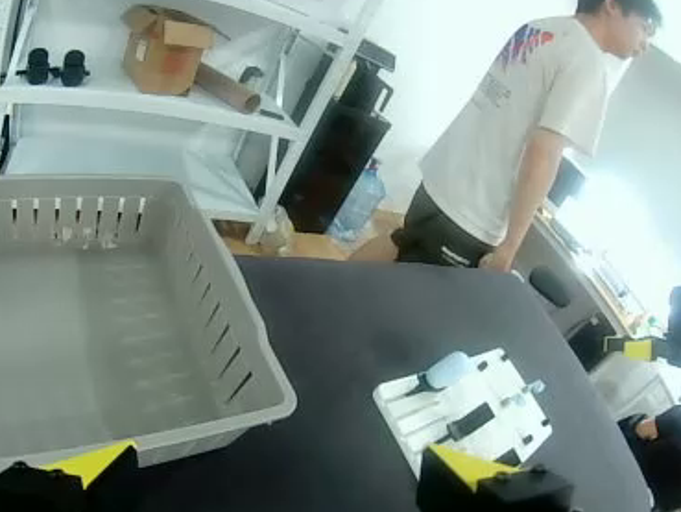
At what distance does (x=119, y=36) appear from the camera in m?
1.18

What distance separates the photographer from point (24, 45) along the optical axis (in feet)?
3.13

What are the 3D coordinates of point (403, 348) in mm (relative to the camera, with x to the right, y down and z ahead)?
(74, 105, 438)

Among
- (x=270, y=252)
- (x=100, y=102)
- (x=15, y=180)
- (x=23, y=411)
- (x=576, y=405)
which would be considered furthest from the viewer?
(x=270, y=252)

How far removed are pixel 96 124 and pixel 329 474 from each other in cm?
178.7

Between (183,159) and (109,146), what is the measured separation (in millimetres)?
361

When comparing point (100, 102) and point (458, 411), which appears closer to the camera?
point (458, 411)

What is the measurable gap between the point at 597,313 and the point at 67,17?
3.04 metres

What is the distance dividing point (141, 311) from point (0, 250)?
0.483 feet

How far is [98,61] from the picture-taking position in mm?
1144

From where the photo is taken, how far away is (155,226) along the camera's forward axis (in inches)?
13.55

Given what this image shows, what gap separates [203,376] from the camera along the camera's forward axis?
0.912 ft

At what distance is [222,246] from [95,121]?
164.5 centimetres

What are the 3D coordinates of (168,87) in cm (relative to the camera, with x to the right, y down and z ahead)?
(-54.2, -58.0, 112.1)

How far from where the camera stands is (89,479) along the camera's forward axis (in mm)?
62

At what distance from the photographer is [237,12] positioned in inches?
55.26

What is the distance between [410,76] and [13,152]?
200.7 cm

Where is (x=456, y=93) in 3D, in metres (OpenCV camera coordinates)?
(0.749, -1.020, 2.214)

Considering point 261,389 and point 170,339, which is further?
point 170,339

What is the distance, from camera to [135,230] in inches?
13.17

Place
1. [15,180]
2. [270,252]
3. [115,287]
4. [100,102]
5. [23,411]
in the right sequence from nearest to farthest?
[23,411], [15,180], [115,287], [100,102], [270,252]

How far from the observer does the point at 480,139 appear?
36.16 inches
